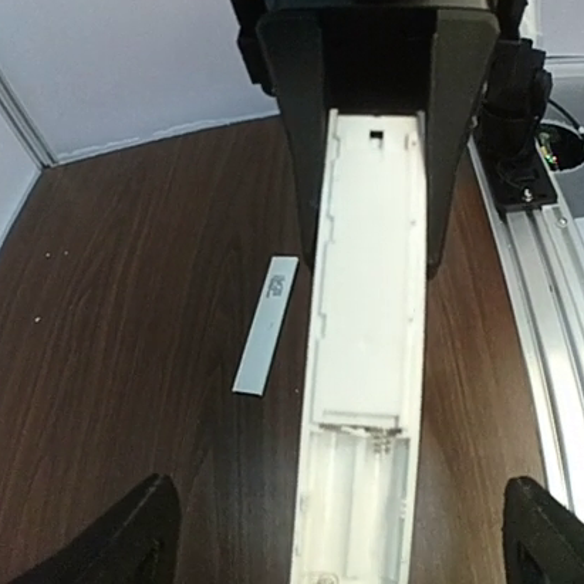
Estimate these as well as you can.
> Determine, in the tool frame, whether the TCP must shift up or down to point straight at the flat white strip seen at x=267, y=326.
down
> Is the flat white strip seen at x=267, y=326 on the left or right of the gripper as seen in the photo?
left
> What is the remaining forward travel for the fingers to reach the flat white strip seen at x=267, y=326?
317 millimeters
